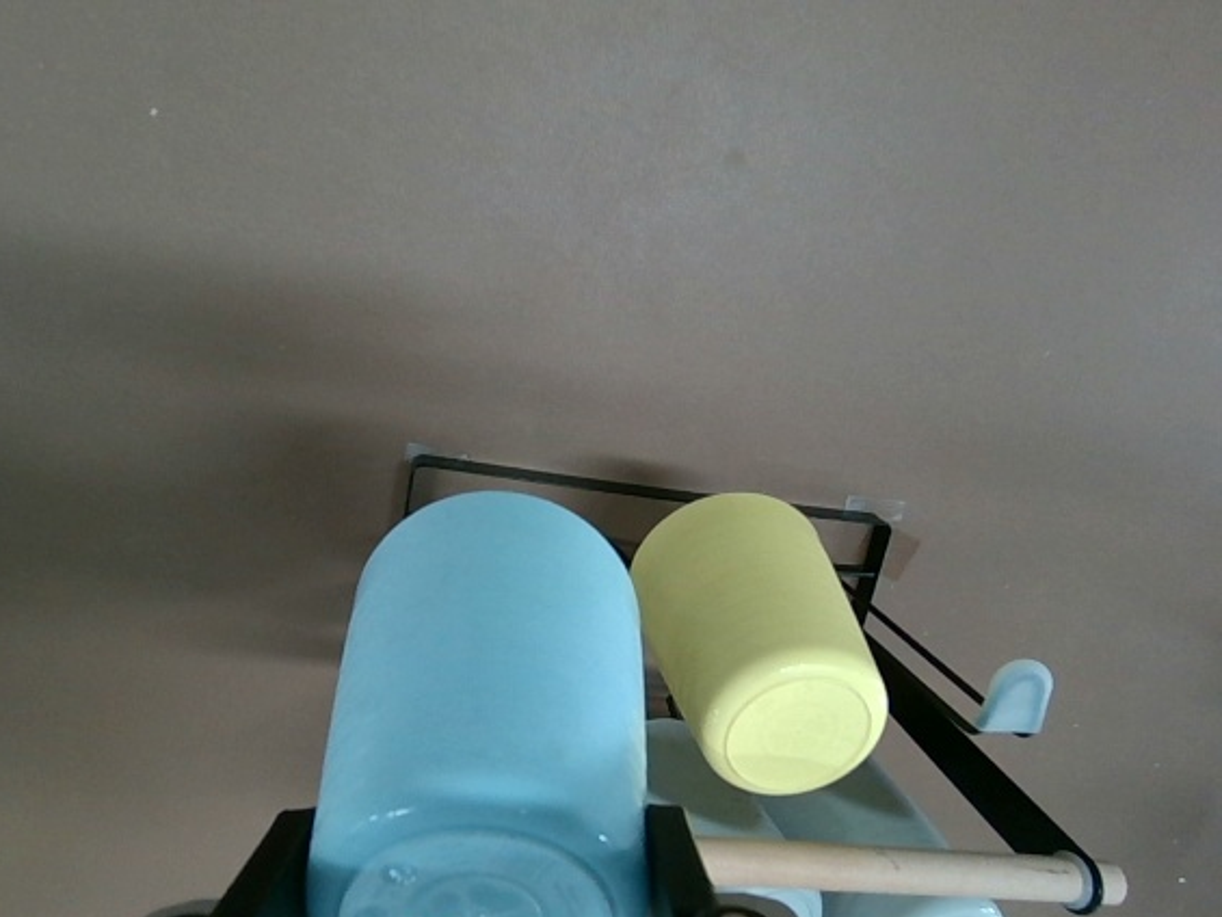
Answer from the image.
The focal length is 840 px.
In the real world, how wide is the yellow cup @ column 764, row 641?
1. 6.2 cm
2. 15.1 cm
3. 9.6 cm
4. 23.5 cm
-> 1. 6.2 cm
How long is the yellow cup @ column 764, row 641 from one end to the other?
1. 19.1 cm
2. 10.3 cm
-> 2. 10.3 cm
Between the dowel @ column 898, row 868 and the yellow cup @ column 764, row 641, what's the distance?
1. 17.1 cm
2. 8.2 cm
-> 2. 8.2 cm
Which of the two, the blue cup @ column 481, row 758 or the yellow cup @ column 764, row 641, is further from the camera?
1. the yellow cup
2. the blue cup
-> 1. the yellow cup
